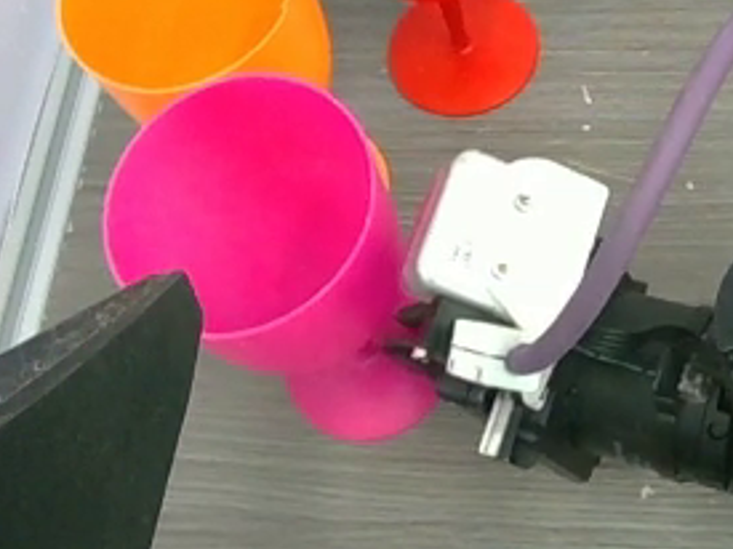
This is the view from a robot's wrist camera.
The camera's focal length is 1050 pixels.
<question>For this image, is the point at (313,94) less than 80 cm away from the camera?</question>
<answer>yes</answer>
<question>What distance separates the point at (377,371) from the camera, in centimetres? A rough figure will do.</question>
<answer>The depth of the point at (377,371) is 45 cm.</answer>
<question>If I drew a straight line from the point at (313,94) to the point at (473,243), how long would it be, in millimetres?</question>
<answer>The distance separating the point at (313,94) and the point at (473,243) is roughly 76 mm.</answer>
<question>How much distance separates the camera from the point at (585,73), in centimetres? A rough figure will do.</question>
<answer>The distance between the lens and the point at (585,73) is 49 cm.</answer>
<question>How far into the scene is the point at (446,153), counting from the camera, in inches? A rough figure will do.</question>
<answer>The point at (446,153) has a depth from the camera of 19 in.</answer>
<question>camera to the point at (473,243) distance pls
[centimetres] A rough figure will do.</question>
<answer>The estimated depth of the point at (473,243) from the camera is 28 cm.</answer>
